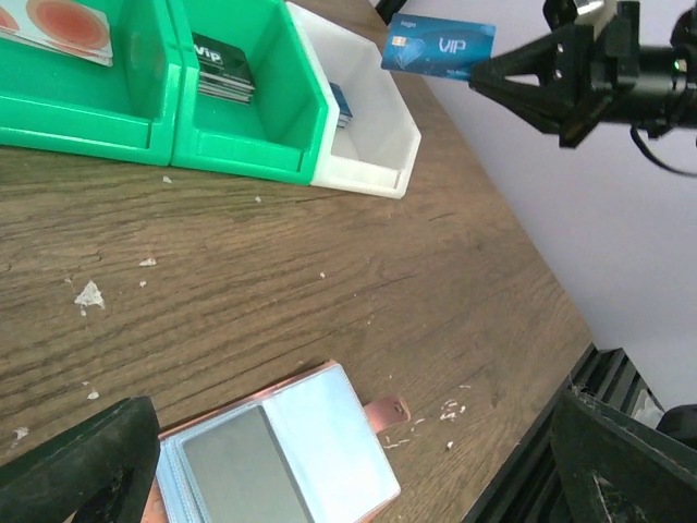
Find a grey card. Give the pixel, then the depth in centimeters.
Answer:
(235, 470), 23.8 centimeters

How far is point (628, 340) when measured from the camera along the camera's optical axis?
0.663 metres

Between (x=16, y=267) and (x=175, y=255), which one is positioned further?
(x=175, y=255)

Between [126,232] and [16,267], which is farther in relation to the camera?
[126,232]

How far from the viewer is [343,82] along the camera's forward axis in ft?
1.681

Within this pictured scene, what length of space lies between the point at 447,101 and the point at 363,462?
0.680 meters

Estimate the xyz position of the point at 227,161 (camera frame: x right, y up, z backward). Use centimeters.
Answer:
(-9.6, 7.9, -32.4)

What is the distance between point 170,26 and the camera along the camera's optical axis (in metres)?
0.290

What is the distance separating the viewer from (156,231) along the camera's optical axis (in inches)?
11.68

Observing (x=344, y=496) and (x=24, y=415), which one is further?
(x=344, y=496)

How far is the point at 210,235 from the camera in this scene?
0.323 m

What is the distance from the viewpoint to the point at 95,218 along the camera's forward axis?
0.904 ft

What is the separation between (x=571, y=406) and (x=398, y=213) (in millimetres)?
411

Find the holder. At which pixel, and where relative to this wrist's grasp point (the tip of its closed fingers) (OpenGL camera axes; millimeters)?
(328, 430), offset (-17, -74, -185)

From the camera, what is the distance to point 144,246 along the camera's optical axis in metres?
0.286

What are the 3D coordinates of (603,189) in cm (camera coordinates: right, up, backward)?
(38.2, 11.6, -64.4)

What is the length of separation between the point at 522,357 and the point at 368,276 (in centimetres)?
22.5

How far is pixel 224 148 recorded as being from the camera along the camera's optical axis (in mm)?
318

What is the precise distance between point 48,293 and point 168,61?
16.0 centimetres
